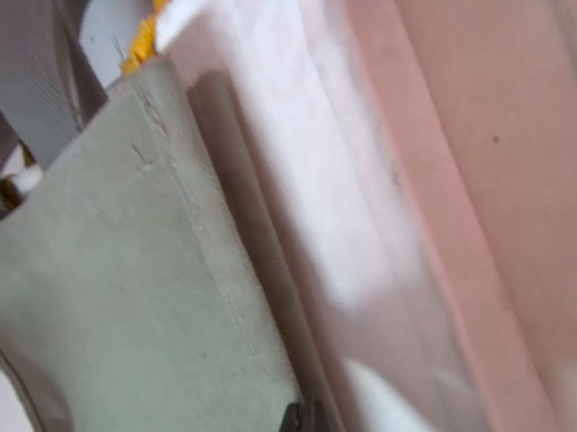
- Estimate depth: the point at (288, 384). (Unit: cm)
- 10.7 centimetres.
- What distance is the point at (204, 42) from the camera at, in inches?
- 3.6 inches.
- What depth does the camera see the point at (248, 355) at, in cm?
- 11.1 centimetres.
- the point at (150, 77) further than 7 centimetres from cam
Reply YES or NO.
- YES.
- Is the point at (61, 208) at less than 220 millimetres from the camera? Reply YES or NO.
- YES.
